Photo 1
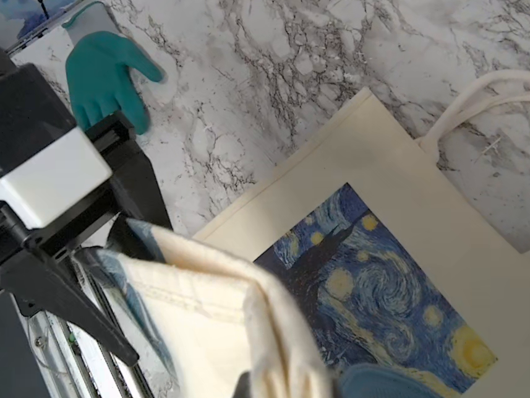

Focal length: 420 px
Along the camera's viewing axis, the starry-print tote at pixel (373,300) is 18.2 in out.
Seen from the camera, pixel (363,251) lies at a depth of 18.6 in.
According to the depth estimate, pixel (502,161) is 18.8 in from the camera.
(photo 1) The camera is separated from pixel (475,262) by 17.8 in.
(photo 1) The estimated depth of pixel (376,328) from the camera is 18.0 in.
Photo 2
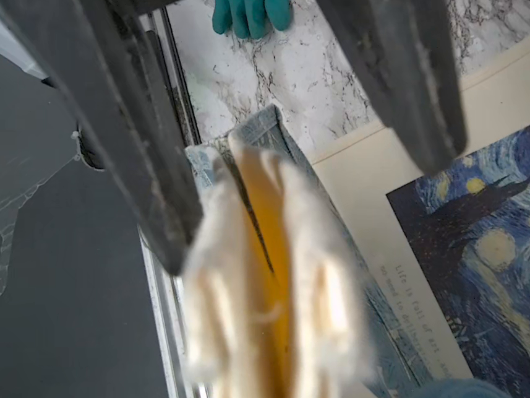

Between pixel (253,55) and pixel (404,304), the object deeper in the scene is pixel (253,55).
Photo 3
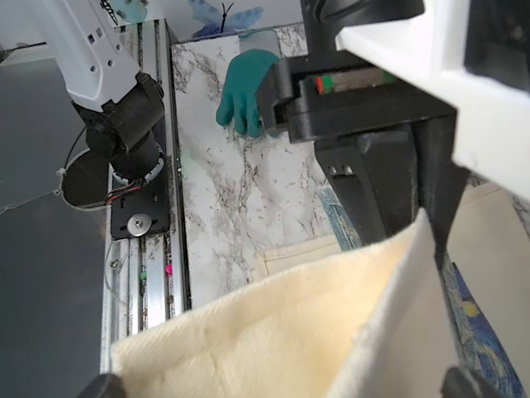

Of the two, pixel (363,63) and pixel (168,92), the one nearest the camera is pixel (363,63).
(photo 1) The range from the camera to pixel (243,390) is 3.4 in.
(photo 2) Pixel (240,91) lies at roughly 18.9 in from the camera.
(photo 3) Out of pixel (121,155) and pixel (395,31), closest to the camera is pixel (395,31).
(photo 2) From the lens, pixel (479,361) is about 13.6 in away.
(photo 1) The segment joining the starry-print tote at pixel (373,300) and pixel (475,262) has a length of 4.6 in.
